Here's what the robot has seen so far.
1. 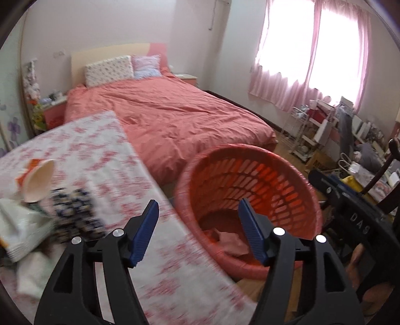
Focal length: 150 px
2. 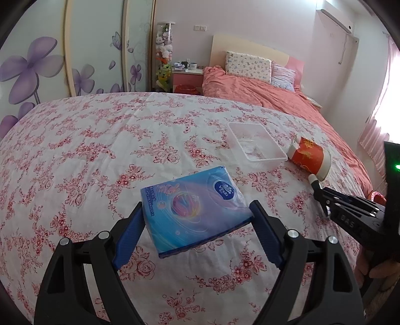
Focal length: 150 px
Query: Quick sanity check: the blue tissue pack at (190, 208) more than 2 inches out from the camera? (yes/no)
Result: yes
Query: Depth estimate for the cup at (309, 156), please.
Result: 8.4 inches
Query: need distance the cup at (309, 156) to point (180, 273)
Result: 9.9 inches
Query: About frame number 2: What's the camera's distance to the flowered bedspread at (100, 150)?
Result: 8.3 inches
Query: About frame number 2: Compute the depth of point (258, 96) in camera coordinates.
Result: 51.6 inches
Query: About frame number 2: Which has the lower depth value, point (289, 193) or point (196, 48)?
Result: point (289, 193)
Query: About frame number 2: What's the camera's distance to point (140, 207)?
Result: 4.1 inches
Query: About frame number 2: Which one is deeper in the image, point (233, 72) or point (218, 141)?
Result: point (233, 72)
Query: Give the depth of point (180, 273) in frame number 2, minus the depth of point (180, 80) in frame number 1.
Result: -67.8 inches
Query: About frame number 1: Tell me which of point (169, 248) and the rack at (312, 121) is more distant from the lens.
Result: the rack at (312, 121)
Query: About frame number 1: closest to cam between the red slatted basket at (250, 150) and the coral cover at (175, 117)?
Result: the red slatted basket
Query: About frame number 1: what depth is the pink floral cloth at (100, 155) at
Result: 9.8 inches
